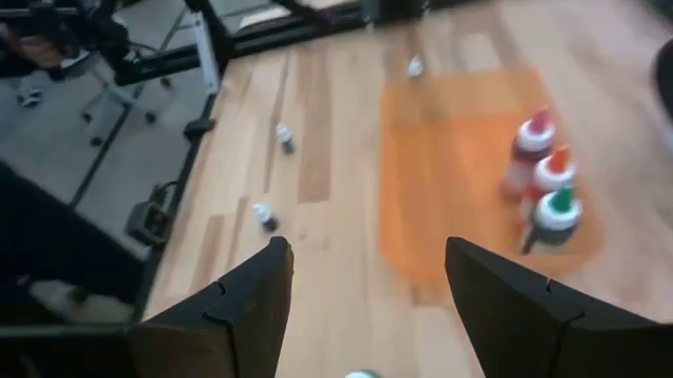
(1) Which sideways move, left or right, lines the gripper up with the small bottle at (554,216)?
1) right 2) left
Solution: 1)
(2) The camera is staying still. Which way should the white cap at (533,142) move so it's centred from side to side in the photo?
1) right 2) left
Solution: 2)
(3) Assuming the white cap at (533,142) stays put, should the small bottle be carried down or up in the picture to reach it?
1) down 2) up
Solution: 2)
